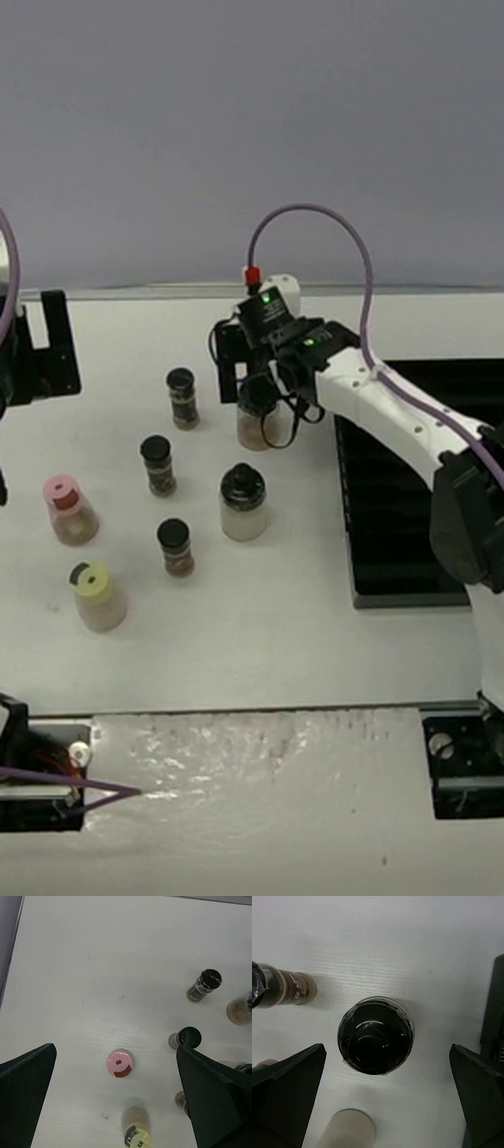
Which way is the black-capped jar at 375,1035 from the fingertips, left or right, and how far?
0.6 cm left.
